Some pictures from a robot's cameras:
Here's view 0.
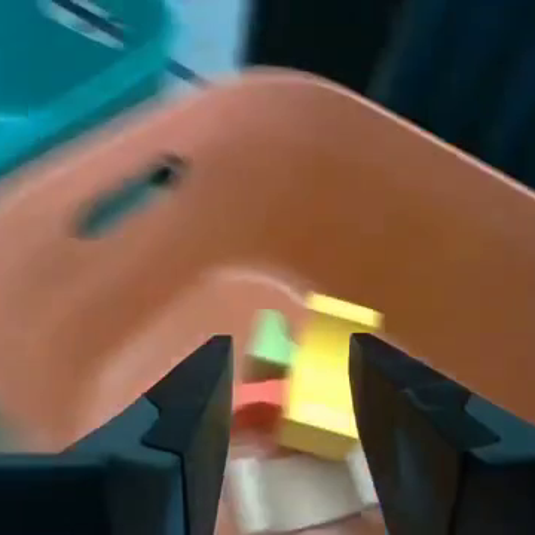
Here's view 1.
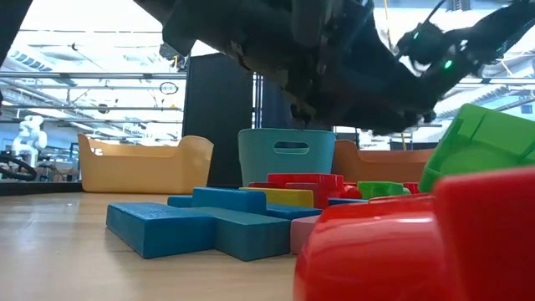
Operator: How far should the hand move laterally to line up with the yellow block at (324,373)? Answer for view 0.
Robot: 2.3 cm right
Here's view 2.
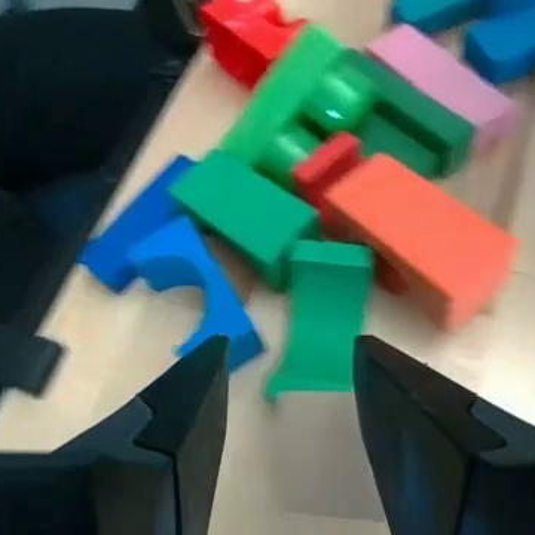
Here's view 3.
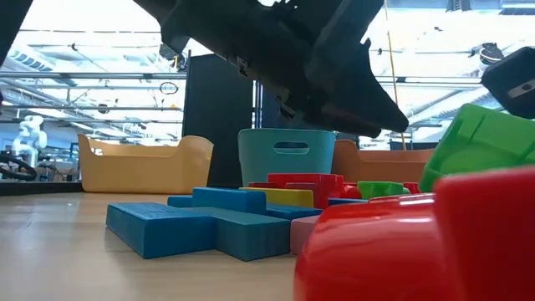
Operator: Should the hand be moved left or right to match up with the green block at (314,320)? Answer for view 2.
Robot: right
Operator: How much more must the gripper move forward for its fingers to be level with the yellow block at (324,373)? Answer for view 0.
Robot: 8.1 cm
